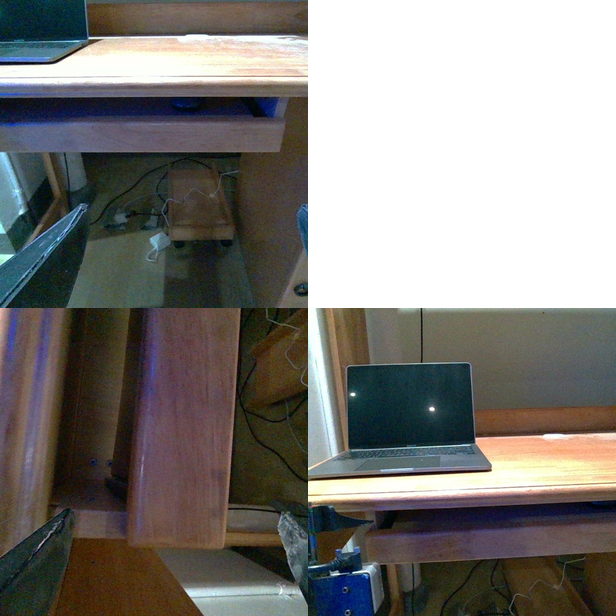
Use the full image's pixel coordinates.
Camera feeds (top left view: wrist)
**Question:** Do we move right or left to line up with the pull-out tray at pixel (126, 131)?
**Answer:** The pull-out tray at pixel (126, 131)? left.

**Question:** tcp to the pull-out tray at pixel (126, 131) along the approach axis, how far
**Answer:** 24.4 centimeters or so.

